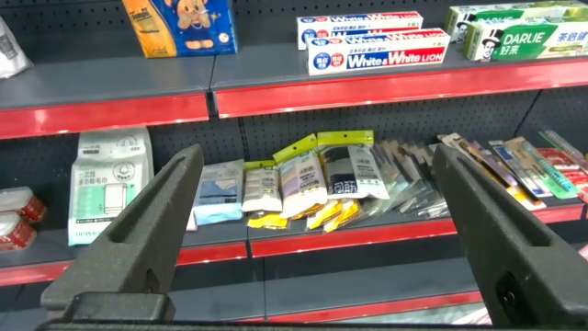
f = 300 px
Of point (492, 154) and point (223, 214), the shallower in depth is point (223, 214).
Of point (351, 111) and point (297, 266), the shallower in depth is point (351, 111).
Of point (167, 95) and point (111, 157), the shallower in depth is point (167, 95).
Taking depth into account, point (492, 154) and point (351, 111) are 0.459 m apart.
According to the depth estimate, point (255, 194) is 0.765 m from the camera.
